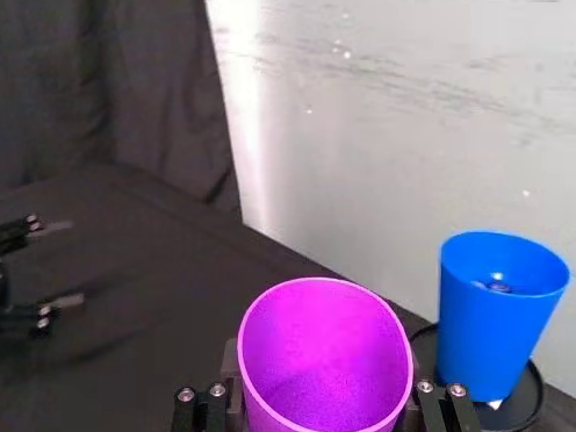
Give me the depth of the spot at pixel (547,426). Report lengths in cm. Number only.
35.1
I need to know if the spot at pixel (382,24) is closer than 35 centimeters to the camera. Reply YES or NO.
NO
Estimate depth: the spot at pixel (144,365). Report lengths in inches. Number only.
16.1
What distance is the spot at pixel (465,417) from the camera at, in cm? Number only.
13.5
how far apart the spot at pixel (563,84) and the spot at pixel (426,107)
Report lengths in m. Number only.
0.184
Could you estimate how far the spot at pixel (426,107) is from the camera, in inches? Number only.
26.5
